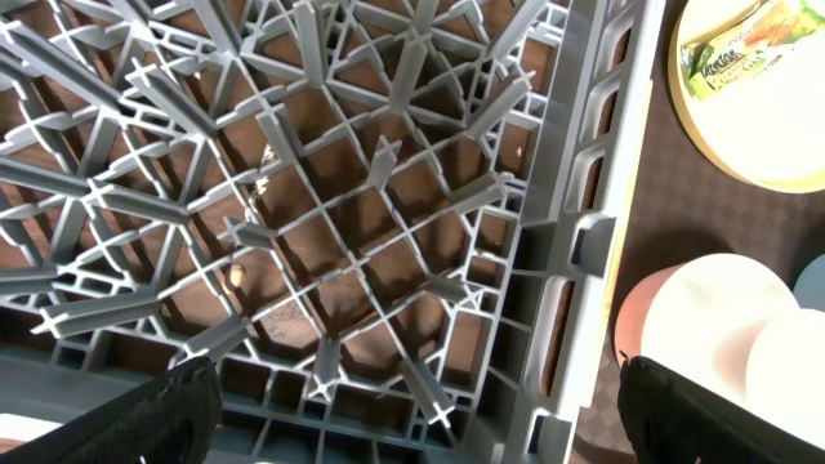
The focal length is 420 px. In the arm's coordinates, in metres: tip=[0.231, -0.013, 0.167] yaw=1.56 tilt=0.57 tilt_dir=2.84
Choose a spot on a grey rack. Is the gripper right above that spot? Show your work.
Grey rack: at (499, 420)
Going straight down, the gripper lands at: (363, 309)
Offset right in the image: about 0.079 m
Offset up in the image: about -0.062 m
Image right, in the arm's axes = (cos(yaw), sin(yaw)) = (cos(1.56), sin(1.56)) = (0.011, 1.000)
Image up, in the arm's axes = (-sin(yaw), cos(yaw)) = (-1.000, 0.011)
Move = offset right * image right + offset up * image up = 0.079 * (0.011, 1.000) + (-0.062) * (-1.000, 0.011) = (0.063, 0.078) m
Goal = tip + move = (0.231, -0.013) + (0.063, 0.078) = (0.294, 0.065) m
Distance to move = sqrt(0.063^2 + 0.078^2) = 0.100 m
Lined up (within 0.02 m)? 0.100 >= 0.02, so no
